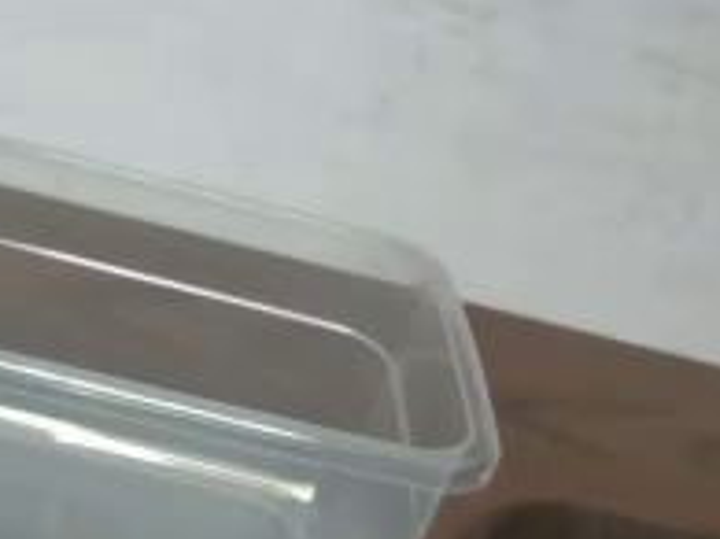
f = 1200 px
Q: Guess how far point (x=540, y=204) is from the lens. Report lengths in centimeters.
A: 63.3
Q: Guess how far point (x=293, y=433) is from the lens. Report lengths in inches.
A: 10.6
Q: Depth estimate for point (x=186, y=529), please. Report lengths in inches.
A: 11.1
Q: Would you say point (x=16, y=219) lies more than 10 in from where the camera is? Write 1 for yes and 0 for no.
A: 1
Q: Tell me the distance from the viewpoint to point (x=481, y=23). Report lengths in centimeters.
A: 59.6
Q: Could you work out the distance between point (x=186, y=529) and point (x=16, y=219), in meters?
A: 0.144
